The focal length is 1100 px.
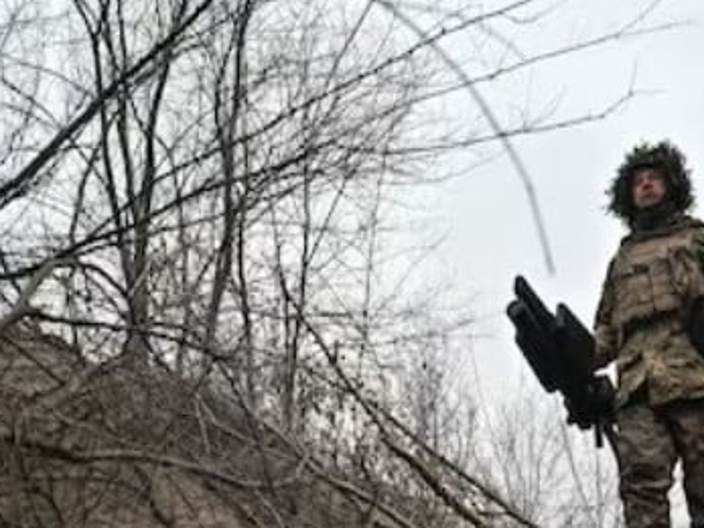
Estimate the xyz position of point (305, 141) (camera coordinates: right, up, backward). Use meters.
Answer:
(-0.13, 0.35, -3.15)

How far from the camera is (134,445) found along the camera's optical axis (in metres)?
2.76

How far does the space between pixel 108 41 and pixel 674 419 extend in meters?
2.56

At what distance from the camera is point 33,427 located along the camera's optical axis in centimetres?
261

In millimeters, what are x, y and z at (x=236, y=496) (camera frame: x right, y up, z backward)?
(-325, -654, -3102)

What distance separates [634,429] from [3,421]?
2247mm

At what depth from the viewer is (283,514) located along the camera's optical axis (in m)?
3.13

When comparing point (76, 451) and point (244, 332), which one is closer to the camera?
point (76, 451)

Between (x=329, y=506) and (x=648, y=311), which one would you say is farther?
(x=648, y=311)

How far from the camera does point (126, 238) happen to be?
2928mm

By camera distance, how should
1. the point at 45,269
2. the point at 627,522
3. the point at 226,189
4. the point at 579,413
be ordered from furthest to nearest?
the point at 579,413
the point at 627,522
the point at 226,189
the point at 45,269

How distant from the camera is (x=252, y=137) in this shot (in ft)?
9.88

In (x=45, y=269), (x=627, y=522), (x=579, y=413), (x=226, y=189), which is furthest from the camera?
(x=579, y=413)

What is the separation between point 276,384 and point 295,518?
1.31 ft

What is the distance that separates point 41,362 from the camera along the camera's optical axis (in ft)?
9.69

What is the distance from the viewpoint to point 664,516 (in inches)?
146

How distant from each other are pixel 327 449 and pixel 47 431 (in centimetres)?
101

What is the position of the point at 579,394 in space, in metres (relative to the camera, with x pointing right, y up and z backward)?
(0.93, -0.54, -4.48)

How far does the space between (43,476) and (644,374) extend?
2.11m

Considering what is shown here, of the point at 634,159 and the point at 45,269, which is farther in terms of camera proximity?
the point at 634,159

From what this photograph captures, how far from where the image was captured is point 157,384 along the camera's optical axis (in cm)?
291

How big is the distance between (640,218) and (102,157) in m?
2.12

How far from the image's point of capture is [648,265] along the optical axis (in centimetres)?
409
